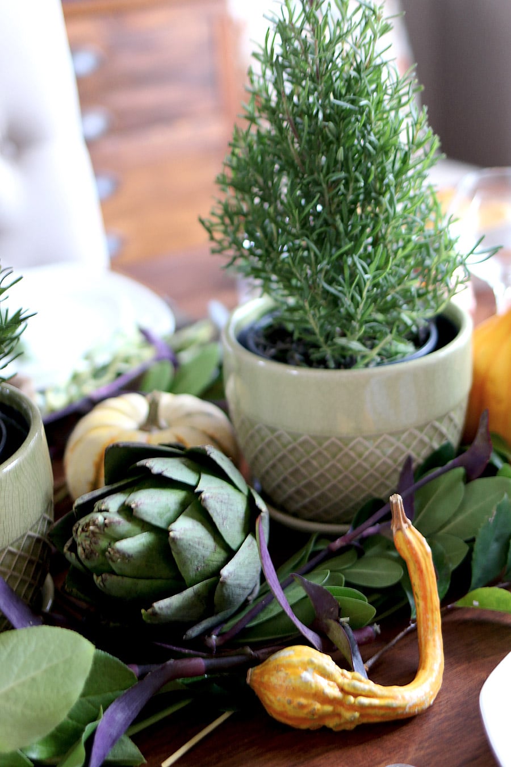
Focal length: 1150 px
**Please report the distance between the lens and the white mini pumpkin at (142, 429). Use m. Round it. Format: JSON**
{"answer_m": 0.73}

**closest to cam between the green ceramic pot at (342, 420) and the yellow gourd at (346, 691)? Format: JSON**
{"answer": "yellow gourd"}

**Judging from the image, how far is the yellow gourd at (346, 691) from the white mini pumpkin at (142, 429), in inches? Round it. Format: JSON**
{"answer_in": 10}

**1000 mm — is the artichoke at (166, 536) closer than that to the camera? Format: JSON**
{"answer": true}

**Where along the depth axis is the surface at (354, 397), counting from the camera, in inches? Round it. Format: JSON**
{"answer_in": 25}

